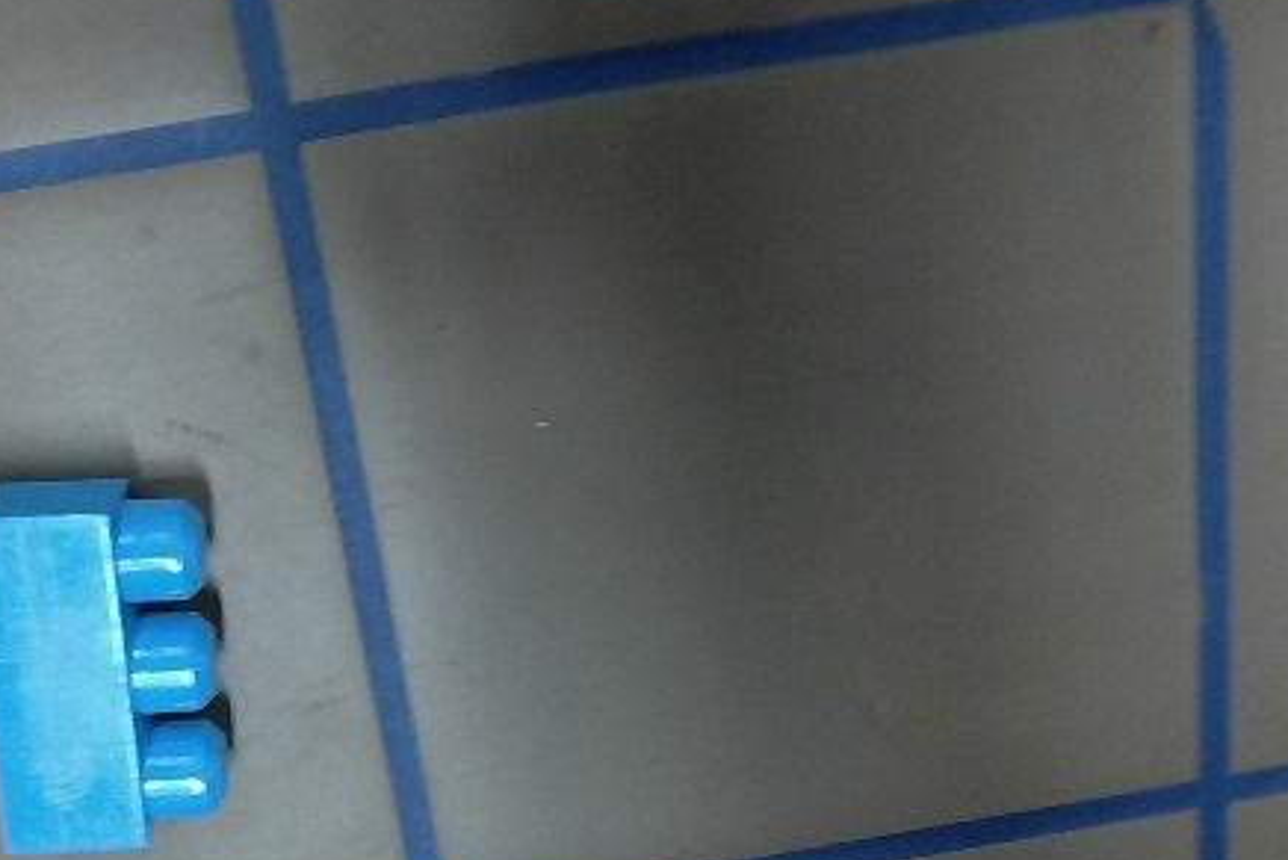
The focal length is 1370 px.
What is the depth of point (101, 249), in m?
0.348
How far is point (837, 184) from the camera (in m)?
0.354
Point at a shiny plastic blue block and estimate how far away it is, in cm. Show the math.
Location: (93, 681)
Edges: (76, 481), (112, 849)
Span in the image = √((112 − 76)² + (849 − 481)²) = 370 px
Real span ≈ 9.8 cm
Depth = focal length × real span / span in the image = 1370 × 9.8 / 370 = 36.3 cm
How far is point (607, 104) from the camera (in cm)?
34.5
